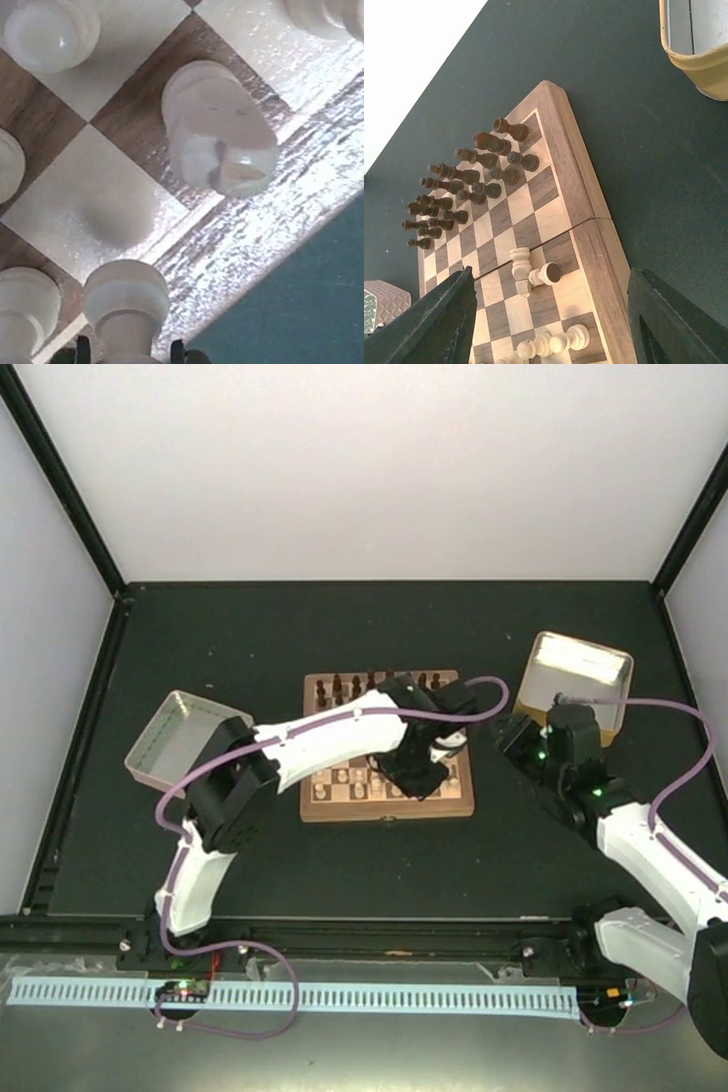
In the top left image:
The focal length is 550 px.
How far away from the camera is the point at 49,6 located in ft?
0.261

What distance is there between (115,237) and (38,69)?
5.1cm

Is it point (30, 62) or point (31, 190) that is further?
point (31, 190)

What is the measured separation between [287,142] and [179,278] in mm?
40

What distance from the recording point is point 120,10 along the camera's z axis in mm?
104

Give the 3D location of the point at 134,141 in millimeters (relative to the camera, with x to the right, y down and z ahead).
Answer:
(-10, -8, 114)

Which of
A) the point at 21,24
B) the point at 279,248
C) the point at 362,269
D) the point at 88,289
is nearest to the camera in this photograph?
the point at 21,24

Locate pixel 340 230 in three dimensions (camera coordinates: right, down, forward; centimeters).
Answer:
(4.3, 1.3, 15.5)

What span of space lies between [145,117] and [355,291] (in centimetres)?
8.8

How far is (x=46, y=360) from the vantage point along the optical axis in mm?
134

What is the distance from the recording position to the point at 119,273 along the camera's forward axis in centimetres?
10.5

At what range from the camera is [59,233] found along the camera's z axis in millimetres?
121

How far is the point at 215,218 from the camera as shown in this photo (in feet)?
0.404

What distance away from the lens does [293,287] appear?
161 mm

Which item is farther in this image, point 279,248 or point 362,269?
point 362,269

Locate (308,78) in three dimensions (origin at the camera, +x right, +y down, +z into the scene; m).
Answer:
(0.025, -0.021, 0.113)

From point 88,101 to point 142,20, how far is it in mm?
19

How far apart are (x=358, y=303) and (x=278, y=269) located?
0.090 feet

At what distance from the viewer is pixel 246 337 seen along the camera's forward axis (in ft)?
0.544

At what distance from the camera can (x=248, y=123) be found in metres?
0.083

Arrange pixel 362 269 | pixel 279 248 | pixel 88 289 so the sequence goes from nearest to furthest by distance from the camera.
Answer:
pixel 88 289, pixel 279 248, pixel 362 269

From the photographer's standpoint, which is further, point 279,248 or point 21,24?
point 279,248

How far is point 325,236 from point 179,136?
8.5 centimetres
